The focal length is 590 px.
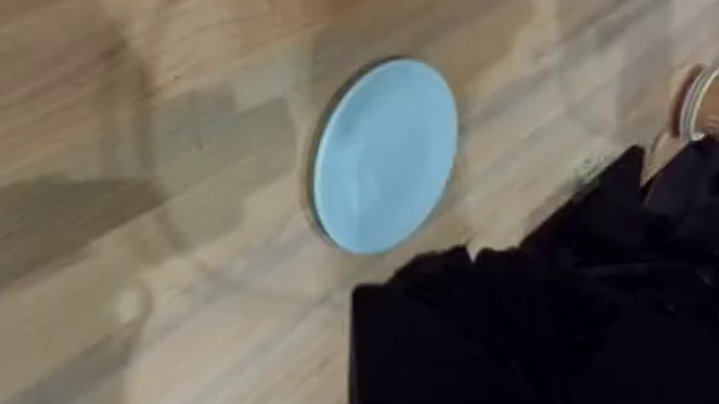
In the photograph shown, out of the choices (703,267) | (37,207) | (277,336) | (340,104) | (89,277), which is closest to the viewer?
(37,207)

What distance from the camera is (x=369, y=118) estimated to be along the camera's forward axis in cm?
32.1

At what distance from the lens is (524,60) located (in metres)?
0.416

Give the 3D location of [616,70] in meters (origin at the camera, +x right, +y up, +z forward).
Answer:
(0.220, 0.113, 0.517)

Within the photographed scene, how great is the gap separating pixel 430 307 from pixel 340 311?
0.703ft

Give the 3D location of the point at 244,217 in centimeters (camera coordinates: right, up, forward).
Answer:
(-5.7, -0.8, 28.9)

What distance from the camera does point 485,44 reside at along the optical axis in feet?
1.247

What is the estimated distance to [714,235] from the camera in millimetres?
462

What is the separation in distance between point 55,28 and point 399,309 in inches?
6.17

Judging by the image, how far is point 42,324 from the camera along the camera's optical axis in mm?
235

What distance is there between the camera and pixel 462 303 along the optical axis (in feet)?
0.528

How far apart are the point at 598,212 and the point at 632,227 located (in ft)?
0.099

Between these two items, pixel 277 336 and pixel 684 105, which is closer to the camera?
pixel 277 336

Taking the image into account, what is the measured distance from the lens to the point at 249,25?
0.259m

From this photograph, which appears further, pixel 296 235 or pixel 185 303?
pixel 296 235

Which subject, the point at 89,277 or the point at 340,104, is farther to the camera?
the point at 340,104

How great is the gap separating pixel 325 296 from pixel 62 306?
6.05 inches

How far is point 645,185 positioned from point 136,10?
59.8 cm

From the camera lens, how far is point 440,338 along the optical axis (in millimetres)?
146

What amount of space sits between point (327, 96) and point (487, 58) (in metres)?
0.135

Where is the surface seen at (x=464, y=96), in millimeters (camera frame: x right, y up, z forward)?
(67, 68, 382)

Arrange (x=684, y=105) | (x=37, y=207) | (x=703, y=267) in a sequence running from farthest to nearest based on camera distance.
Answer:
(x=684, y=105)
(x=703, y=267)
(x=37, y=207)

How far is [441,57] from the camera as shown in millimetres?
354
